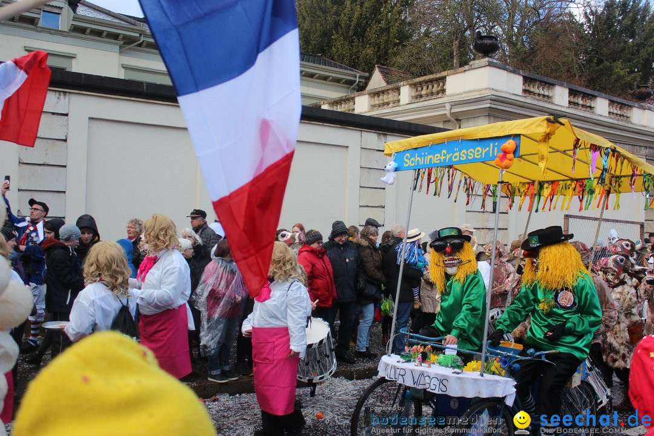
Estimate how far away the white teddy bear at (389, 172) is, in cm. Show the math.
Endpoints: (394, 161), (386, 184)
Actual span ≈ 23.1 cm
Span in the image = √((394 − 386)² + (184 − 161)²) = 24 px
Focal length ≈ 600 px
Distance = focal length × actual span ÷ span in the image = 600 × 23.1 ÷ 24 = 577.5 cm
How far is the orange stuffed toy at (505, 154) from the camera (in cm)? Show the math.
Endpoints: (513, 140), (500, 169)
Actual span ≈ 25.8 cm
Span in the image = √((513 − 500)² + (169 − 140)²) = 32 px
Distance = focal length × actual span ÷ span in the image = 600 × 25.8 ÷ 32 = 483.8 cm
